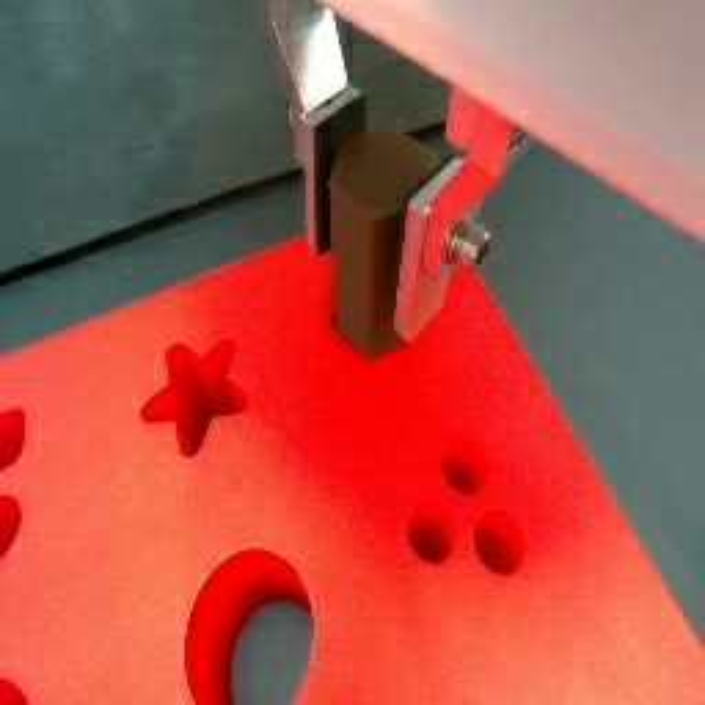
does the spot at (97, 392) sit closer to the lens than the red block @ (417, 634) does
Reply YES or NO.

NO

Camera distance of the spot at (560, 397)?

approx. 20 cm

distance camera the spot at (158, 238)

approx. 26 cm

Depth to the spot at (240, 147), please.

approx. 27 cm

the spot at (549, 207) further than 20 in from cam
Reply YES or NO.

NO

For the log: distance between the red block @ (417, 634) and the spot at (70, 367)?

approx. 14 cm

